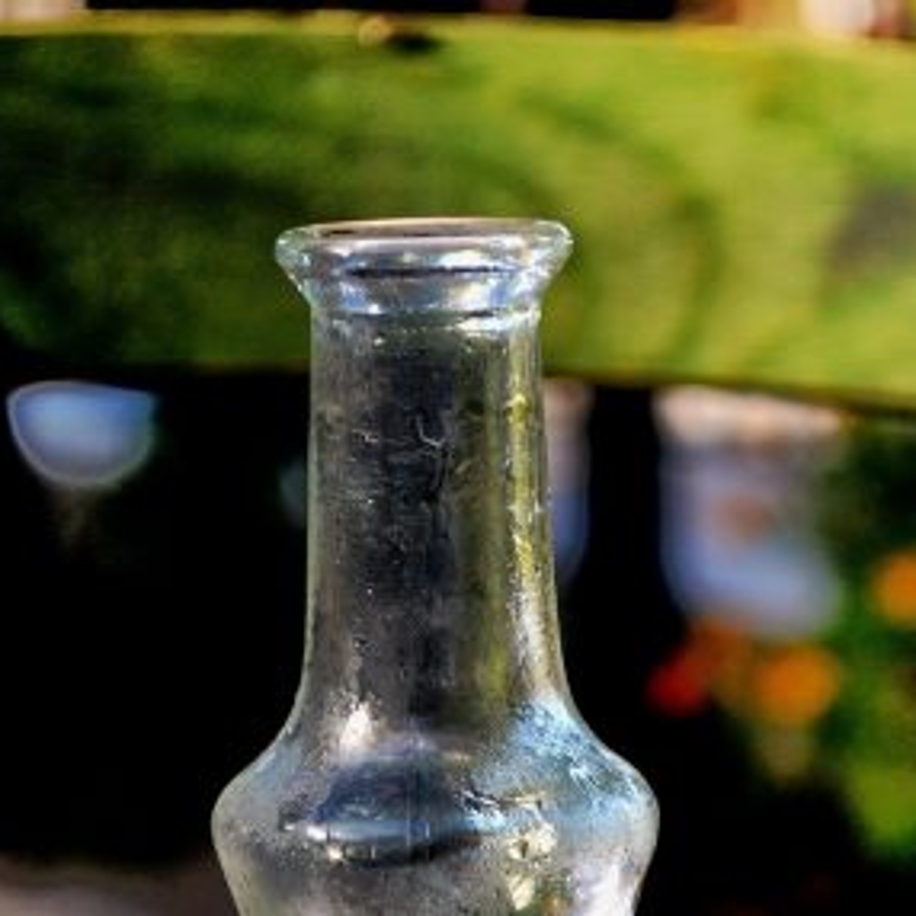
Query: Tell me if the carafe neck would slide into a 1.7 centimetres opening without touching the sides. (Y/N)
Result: N
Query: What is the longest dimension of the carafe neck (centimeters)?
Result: Looks like 6.3 centimetres.
